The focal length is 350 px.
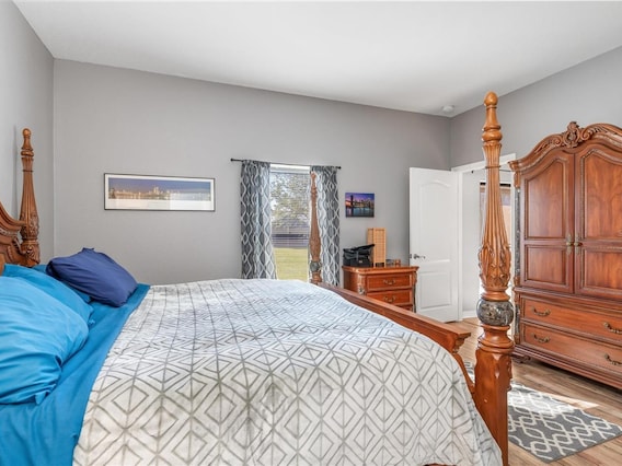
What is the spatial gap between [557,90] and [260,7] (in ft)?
10.0

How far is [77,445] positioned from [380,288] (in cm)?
336

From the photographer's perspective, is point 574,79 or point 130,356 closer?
point 130,356

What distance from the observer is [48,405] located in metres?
0.98

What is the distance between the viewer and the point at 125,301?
2.14 m

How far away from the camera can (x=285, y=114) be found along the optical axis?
13.2 feet

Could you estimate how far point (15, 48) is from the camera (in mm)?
2431

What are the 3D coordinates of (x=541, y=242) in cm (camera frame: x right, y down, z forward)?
(204, 8, 312)

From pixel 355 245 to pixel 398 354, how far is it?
3.09 m

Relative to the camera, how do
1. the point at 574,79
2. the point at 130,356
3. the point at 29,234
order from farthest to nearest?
the point at 574,79 → the point at 29,234 → the point at 130,356

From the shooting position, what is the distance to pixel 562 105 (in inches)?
138

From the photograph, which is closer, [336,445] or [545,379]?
[336,445]

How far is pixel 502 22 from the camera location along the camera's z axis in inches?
106

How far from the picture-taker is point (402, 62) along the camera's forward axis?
3.32 metres

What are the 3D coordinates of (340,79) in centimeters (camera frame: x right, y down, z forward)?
(30, -161, 367)

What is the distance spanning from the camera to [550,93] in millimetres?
3622

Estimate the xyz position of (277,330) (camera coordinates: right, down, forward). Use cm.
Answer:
(-15, 43, 153)

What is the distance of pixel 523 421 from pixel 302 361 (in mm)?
1851

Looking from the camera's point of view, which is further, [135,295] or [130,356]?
[135,295]

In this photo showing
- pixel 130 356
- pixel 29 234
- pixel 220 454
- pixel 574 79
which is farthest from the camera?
pixel 574 79

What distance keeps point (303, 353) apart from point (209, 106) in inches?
126

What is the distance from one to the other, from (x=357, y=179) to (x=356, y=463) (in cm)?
356

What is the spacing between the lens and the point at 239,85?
3.81 m
